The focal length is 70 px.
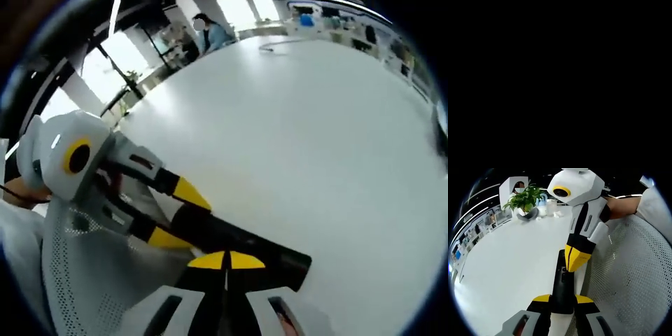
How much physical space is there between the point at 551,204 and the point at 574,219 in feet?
1.445

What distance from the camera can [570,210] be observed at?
72.7 cm

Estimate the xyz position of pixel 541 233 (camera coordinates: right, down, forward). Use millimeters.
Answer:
(-93, -101, 297)

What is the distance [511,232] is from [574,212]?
15.69 inches

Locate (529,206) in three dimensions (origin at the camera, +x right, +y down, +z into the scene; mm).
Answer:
(-270, -399, 435)

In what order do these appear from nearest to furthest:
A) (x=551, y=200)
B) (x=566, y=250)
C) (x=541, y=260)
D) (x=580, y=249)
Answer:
(x=580, y=249), (x=566, y=250), (x=541, y=260), (x=551, y=200)

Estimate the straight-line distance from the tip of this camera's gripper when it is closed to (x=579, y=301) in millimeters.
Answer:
48

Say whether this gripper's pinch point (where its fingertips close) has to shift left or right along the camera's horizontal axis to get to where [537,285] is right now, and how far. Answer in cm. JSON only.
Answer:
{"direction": "left", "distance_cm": 5.2}

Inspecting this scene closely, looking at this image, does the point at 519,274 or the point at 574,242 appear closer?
the point at 574,242

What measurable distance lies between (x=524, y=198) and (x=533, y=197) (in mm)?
68

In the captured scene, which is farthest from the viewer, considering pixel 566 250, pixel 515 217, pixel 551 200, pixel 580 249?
pixel 515 217

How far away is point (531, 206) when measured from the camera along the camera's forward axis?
1.472 feet

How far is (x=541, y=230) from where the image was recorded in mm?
318

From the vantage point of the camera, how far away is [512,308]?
0.311ft

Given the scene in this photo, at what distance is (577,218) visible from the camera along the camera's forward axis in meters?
0.114

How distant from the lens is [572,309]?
10.0cm

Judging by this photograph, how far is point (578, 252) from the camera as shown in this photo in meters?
0.109

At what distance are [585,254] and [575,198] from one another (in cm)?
9.0

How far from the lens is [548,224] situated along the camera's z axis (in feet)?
1.209

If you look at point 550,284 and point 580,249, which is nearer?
point 580,249

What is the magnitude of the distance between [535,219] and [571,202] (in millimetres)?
479

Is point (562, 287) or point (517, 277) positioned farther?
point (517, 277)

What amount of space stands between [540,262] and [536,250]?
53mm

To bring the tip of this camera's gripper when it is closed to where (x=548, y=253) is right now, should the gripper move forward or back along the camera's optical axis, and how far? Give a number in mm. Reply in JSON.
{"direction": "forward", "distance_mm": 82}

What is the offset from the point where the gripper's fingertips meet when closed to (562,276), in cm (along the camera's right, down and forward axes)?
(0.0, -1.4, 1.2)

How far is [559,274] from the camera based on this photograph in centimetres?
14.2

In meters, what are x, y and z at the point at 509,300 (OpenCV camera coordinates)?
(-0.117, 0.093, 0.105)
